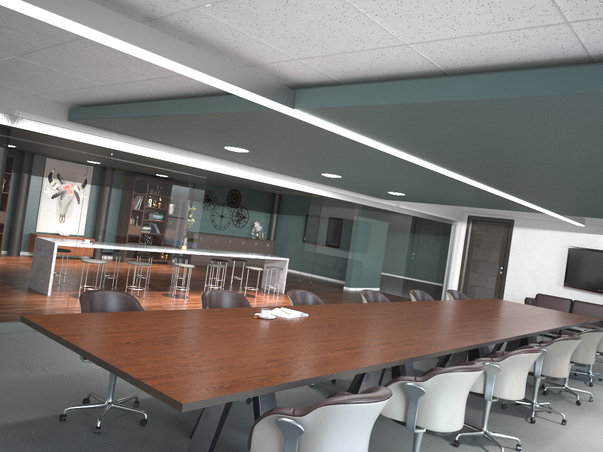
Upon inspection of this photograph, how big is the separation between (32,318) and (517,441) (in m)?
3.25

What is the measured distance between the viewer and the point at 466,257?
11.8m

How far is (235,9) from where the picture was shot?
2.11 meters

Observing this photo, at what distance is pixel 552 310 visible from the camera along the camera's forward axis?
280 inches

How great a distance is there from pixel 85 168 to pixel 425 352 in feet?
12.5

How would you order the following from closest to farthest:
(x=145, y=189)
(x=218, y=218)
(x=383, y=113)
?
(x=383, y=113) < (x=145, y=189) < (x=218, y=218)

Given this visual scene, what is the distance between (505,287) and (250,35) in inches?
401

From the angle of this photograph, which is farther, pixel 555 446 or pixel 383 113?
pixel 555 446

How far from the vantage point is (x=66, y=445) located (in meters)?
2.83

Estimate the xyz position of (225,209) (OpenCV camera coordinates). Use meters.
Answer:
(-2.09, -0.44, 14.32)

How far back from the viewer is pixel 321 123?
10.8ft

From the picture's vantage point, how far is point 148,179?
579 cm

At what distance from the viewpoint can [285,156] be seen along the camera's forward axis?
524 cm

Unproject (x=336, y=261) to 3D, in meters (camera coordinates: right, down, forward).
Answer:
(0.58, 0.58, 8.58)

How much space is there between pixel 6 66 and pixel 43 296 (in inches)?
90.2

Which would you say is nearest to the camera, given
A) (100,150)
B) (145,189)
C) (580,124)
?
(580,124)

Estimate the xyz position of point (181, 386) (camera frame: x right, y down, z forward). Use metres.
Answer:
(-0.45, 0.60, 1.94)

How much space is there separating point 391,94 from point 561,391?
451 cm

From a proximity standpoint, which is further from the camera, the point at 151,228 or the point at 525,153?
the point at 151,228

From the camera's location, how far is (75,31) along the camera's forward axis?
7.00ft

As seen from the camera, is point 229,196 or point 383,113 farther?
point 229,196

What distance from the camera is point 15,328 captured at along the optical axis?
4.87 m

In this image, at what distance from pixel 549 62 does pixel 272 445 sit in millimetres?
1946
